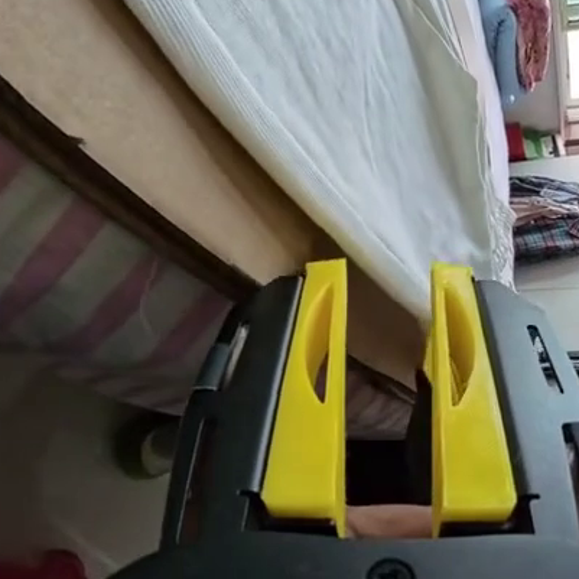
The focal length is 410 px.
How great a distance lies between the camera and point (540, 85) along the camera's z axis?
232.7cm

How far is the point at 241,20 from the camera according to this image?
17.0 centimetres

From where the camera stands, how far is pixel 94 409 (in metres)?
0.834

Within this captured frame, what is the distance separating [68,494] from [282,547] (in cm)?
93.9

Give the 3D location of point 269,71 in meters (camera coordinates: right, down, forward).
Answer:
(-0.014, -0.109, 0.190)

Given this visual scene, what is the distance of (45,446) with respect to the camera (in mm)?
738

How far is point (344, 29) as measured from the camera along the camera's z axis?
0.835ft

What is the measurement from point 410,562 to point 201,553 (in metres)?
0.031

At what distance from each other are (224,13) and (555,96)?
10.554ft

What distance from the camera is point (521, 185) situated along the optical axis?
90.72 inches

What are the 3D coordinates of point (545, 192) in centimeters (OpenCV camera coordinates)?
(161.0, -61.6, 219.8)

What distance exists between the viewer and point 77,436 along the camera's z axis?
79.6 centimetres

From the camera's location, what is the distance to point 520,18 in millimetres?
1488

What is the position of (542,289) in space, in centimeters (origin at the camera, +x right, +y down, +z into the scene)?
(154.7, 1.4, 218.7)

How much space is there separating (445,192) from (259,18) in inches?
13.72

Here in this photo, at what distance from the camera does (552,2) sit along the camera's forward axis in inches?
69.04
